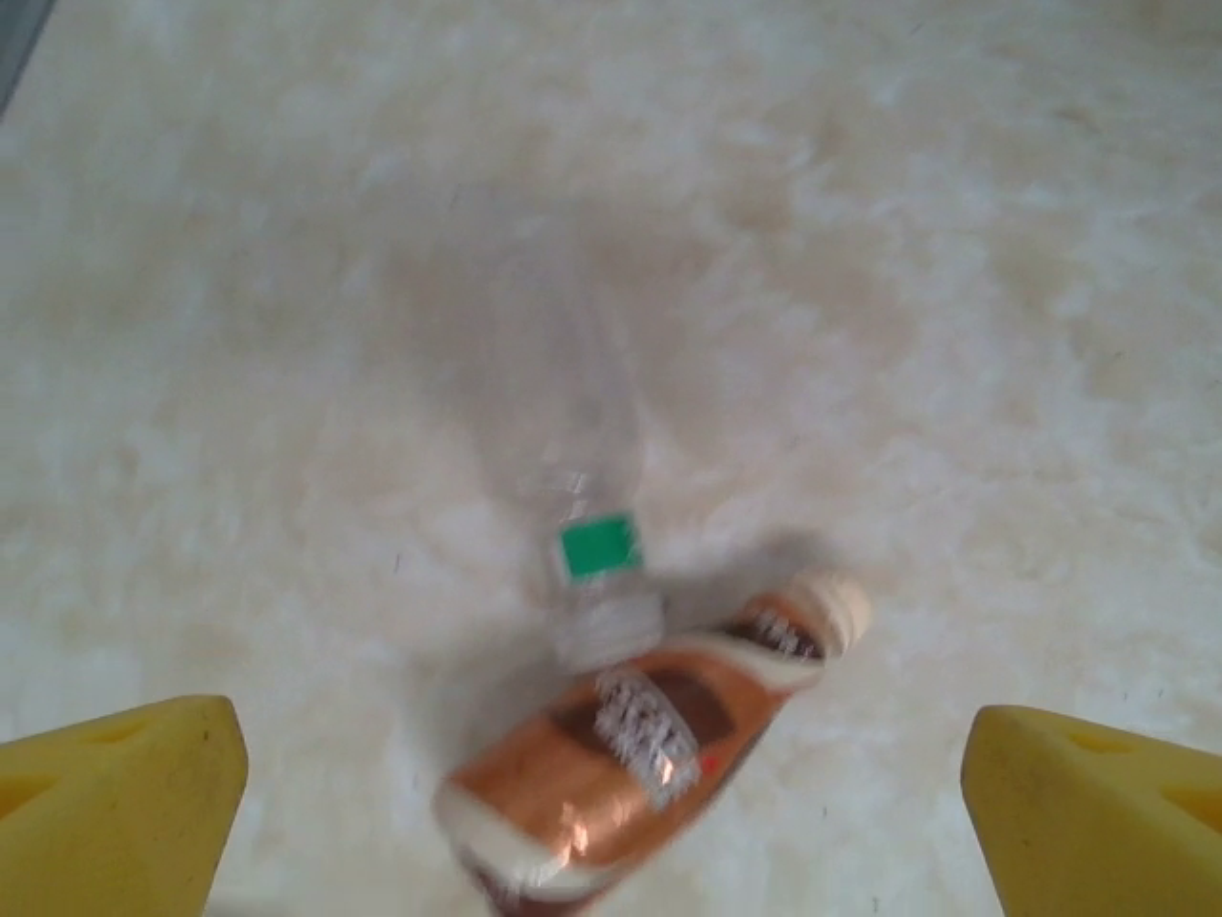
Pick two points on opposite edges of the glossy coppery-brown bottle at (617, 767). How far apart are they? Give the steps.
Physical size ≈ 15.9 cm
Opposite edges: (473, 873), (860, 591)
Apparent size = √((860 - 473)² + (873 - 591)²) = 479 px
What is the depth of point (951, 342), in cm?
33.9
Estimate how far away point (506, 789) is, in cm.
22.1
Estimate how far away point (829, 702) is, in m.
0.290
